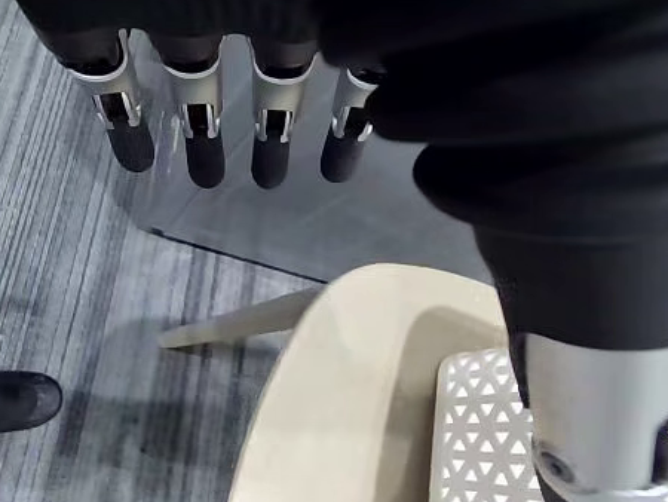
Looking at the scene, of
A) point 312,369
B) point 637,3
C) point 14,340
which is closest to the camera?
point 637,3

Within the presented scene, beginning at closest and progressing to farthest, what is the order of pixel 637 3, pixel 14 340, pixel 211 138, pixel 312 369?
1. pixel 637 3
2. pixel 211 138
3. pixel 312 369
4. pixel 14 340

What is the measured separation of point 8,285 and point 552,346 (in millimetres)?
600

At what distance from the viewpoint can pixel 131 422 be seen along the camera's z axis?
535mm

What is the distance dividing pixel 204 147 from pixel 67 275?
0.49 metres

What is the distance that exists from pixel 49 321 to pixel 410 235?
0.45 meters

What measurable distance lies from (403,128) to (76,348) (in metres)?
0.57

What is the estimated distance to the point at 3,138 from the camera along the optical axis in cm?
53.3

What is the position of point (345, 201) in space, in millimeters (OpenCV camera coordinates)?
(10, -55, 493)

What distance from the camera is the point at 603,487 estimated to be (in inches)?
3.49

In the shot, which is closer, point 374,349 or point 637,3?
point 637,3

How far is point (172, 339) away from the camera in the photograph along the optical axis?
538mm

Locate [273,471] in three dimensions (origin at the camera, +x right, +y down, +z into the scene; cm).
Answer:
(-2.9, 10.1, 20.5)

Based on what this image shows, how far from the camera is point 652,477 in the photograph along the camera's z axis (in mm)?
84

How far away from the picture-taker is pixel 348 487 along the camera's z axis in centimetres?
21.9

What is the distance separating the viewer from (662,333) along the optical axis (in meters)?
0.07

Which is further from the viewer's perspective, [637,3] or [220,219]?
[220,219]

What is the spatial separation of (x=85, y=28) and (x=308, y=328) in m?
0.18

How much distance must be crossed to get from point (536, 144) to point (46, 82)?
2.308 ft

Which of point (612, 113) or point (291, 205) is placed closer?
point (612, 113)

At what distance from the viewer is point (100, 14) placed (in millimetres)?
67

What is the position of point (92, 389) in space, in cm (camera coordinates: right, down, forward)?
(-29.5, 16.9, 52.0)

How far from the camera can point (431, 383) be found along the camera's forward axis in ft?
0.83
